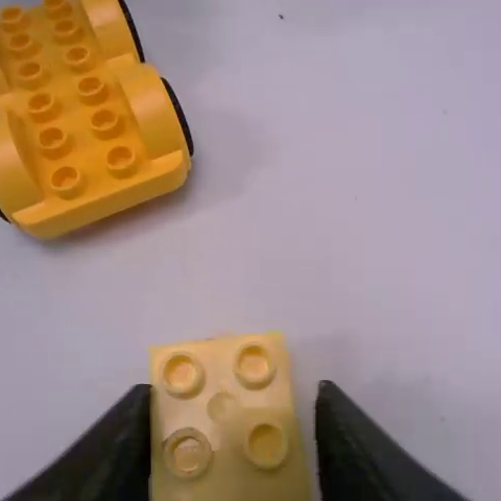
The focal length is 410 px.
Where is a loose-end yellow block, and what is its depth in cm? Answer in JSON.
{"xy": [225, 437], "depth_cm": 8.6}
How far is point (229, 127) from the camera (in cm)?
14.8
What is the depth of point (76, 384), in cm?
11.0
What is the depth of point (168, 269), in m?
0.124
